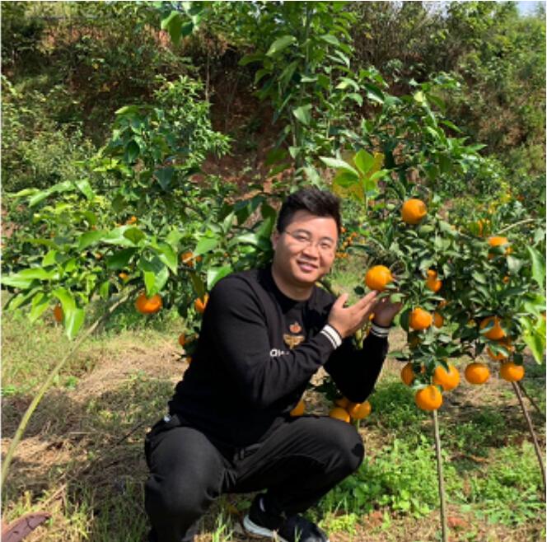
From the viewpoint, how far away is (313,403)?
263 centimetres

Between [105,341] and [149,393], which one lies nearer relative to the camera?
[149,393]

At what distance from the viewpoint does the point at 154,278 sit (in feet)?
3.93

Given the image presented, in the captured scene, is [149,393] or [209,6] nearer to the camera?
[209,6]

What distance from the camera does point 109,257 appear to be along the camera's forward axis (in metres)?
1.26

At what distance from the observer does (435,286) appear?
1.31 metres

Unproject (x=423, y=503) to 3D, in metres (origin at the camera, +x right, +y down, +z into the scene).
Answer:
(0.51, 0.80, 1.85)

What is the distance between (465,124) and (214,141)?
22.7 feet

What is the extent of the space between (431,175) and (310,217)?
0.53 metres

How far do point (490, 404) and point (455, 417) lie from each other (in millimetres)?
260

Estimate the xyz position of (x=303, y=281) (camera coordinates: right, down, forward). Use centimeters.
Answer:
(8, 3, 150)

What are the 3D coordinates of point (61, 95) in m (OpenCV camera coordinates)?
(-3.12, -2.59, 7.89)

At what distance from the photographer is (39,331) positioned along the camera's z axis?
144 inches

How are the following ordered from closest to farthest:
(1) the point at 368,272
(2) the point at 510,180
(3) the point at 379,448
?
(1) the point at 368,272 < (3) the point at 379,448 < (2) the point at 510,180

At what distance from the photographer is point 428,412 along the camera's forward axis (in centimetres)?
249

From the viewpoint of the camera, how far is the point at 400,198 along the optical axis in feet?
5.25

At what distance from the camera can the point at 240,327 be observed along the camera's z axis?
1.44 m

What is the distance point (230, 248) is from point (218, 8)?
2.34ft

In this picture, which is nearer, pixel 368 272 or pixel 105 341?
pixel 368 272

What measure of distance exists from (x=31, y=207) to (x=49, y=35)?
7857 mm

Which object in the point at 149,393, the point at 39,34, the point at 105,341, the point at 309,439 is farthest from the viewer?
the point at 39,34

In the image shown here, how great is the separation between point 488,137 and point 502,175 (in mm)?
4909

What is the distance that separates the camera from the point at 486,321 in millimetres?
1286
